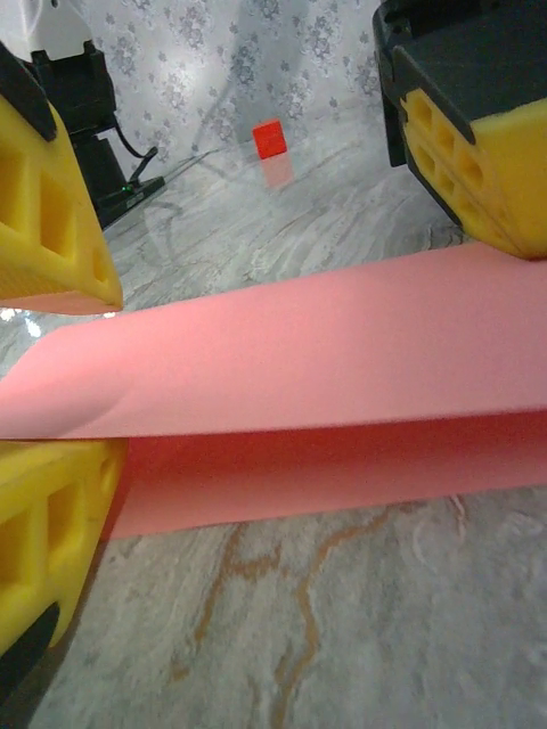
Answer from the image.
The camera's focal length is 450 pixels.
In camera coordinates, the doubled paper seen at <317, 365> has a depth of 109 mm.
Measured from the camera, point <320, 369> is 107 mm away.
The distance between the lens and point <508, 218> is 112 mm.
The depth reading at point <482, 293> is 115 mm.
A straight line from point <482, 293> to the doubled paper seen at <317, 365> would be 48 mm long.
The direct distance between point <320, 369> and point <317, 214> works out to 145 mm.
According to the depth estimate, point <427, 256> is 145 mm from the camera.
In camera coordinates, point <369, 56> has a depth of 616 mm.
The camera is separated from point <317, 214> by 229 mm.
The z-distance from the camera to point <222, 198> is 350 mm.
